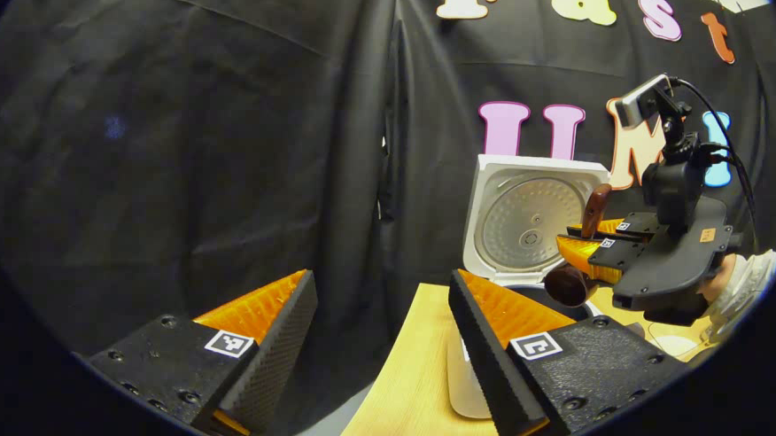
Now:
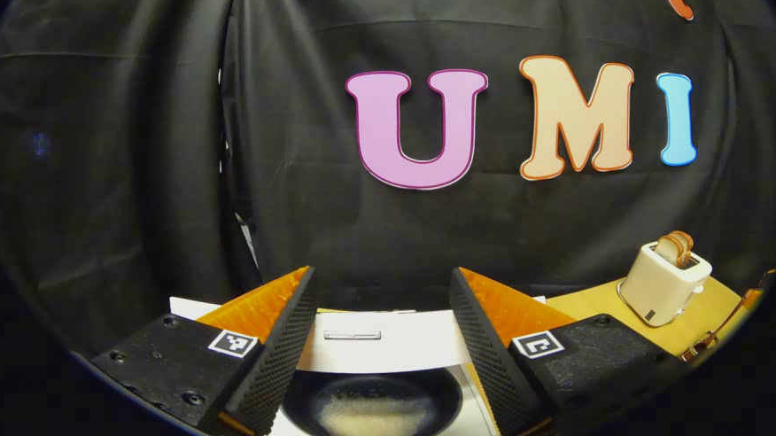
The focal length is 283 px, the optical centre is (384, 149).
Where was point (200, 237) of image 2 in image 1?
[353, 217]
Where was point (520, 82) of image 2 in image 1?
[606, 117]
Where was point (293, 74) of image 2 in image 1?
[442, 97]
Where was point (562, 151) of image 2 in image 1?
[632, 169]
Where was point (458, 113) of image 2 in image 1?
[562, 138]
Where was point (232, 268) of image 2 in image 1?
[370, 249]
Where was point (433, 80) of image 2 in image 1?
[546, 111]
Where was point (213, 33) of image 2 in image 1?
[379, 53]
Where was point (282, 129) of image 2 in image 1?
[431, 138]
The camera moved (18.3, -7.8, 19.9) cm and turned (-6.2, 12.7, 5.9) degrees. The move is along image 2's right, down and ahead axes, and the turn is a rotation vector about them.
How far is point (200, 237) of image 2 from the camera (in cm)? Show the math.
In image 1: (353, 217)
Lens distortion: too large to triangulate
Depth ≈ 50.0 cm
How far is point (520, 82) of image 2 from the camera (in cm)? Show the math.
In image 1: (606, 117)
Lens distortion: too large to triangulate
Depth ≈ 53.5 cm
